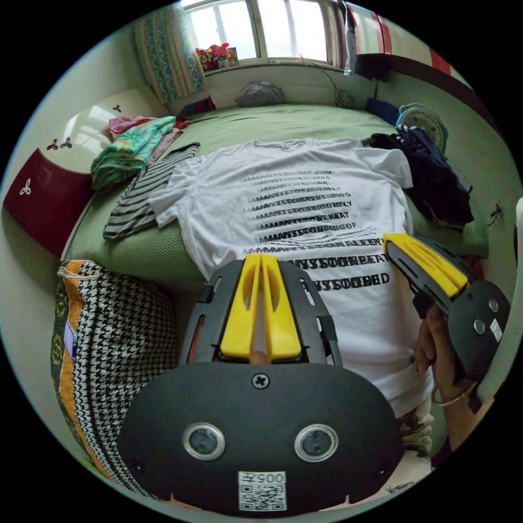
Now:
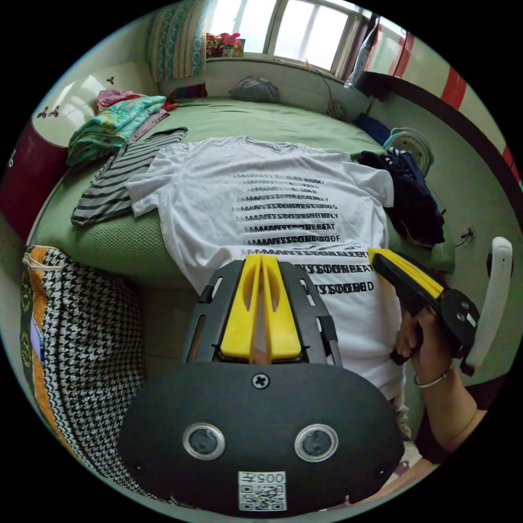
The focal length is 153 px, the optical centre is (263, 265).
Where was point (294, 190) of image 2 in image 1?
[303, 184]
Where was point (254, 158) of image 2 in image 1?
[262, 160]
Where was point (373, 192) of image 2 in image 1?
[389, 174]
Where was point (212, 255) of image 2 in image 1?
[224, 255]
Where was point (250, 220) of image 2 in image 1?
[261, 218]
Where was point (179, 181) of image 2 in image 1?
[195, 192]
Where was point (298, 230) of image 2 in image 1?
[310, 222]
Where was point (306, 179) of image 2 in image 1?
[317, 172]
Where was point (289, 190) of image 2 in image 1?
[298, 185]
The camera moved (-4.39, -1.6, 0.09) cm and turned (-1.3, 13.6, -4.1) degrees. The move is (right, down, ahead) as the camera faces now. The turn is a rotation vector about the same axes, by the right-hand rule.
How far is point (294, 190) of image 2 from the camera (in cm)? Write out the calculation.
Same point in image 1: (303, 184)
Lens distortion: too large to triangulate
Depth ≈ 34.0 cm
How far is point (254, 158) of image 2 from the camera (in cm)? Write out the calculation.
Same point in image 1: (262, 160)
Lens distortion: too large to triangulate
Depth ≈ 37.3 cm
